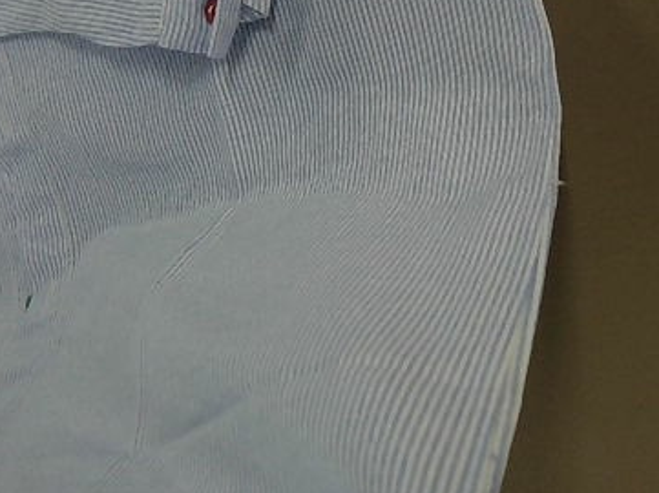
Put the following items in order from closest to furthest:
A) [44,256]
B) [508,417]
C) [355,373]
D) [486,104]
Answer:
[508,417] → [355,373] → [486,104] → [44,256]

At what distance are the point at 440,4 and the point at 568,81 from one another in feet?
0.190

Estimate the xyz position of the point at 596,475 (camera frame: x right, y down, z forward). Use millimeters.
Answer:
(110, 94, 345)

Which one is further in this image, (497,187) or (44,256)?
(44,256)

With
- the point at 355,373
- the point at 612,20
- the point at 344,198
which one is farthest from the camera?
the point at 344,198

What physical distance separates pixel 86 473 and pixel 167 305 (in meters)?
0.080

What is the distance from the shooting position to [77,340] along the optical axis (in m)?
0.408

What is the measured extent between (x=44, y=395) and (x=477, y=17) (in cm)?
26.6

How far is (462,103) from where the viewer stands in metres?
0.326

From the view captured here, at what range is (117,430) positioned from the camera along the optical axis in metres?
0.368

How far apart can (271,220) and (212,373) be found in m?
0.071

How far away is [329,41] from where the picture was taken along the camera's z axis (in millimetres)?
343

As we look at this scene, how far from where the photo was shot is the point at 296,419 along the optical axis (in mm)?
266

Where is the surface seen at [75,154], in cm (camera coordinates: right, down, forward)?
(-11.9, -4.4, 40.9)

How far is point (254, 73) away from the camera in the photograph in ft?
1.183

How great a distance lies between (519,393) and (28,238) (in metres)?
0.293

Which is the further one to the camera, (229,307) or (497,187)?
(229,307)

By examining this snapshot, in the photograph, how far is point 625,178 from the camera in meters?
0.311

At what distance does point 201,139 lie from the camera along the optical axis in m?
0.379

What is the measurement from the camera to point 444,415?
222 mm

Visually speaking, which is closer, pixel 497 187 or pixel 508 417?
pixel 508 417

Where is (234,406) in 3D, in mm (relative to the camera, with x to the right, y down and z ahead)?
(-33, 57, 307)

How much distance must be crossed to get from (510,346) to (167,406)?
16.4 cm
